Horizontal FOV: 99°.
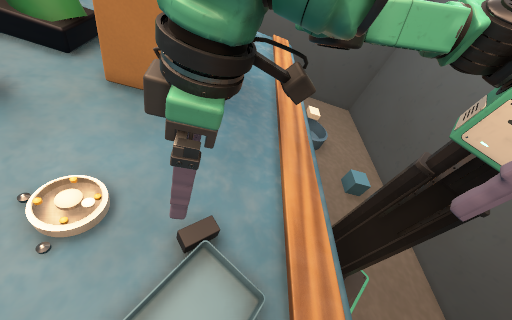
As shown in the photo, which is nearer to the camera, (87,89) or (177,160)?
(177,160)

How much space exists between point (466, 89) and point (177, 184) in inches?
82.25

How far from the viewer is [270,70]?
174 millimetres

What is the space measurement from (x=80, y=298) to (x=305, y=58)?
0.41 m

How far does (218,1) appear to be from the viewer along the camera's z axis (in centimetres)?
11.8

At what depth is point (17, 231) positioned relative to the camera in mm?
325

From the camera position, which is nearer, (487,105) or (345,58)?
(487,105)

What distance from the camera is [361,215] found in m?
0.78

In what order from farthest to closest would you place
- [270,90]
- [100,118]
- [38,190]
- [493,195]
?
[270,90]
[100,118]
[38,190]
[493,195]

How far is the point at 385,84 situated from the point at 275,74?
2.62m

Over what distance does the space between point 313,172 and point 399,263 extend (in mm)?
1355

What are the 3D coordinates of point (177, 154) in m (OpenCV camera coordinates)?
(-0.059, -0.004, 0.163)

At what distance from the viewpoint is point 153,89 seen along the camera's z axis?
16.5cm

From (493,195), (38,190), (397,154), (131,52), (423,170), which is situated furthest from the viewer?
(397,154)

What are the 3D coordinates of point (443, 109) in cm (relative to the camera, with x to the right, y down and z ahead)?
(140.8, -37.9, 163.6)

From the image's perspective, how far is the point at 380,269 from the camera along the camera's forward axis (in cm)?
138.5

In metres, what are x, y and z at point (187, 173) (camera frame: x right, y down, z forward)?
(-0.057, 0.011, 0.180)

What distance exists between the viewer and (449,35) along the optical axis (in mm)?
333

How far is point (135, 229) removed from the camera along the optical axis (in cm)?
38.0

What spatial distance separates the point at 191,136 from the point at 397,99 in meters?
2.45

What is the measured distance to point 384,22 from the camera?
32.7 cm

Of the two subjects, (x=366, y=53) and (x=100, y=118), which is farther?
(x=366, y=53)

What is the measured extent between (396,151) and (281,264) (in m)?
1.97
